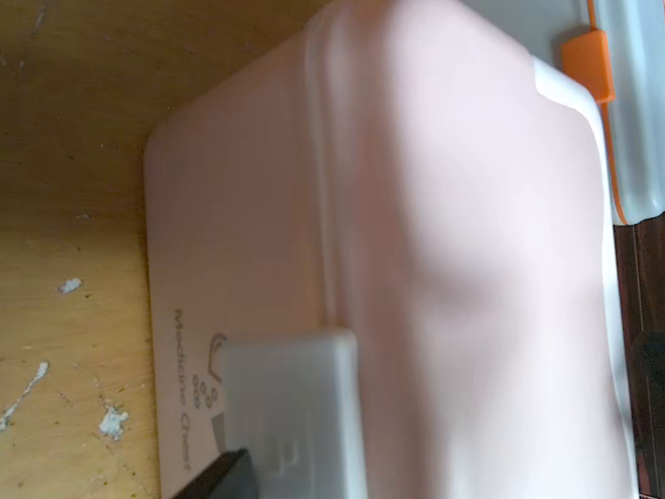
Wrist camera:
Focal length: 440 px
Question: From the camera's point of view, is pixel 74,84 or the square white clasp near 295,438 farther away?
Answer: Pixel 74,84.

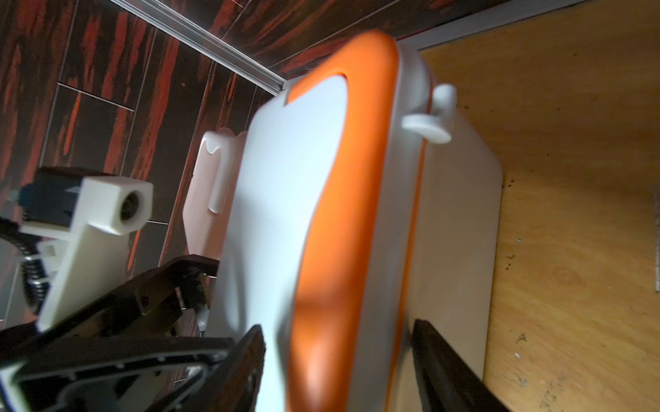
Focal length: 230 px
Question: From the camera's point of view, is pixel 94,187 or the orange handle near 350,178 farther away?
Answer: Pixel 94,187.

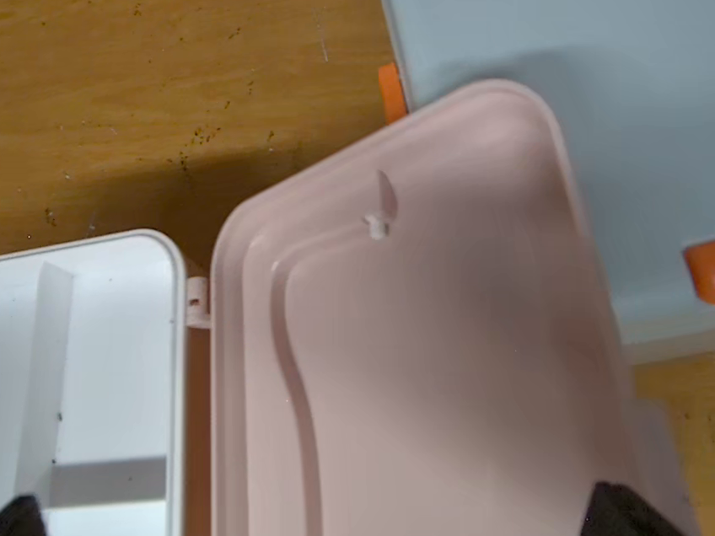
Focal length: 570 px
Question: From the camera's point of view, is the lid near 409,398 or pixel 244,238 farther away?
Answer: Pixel 244,238.

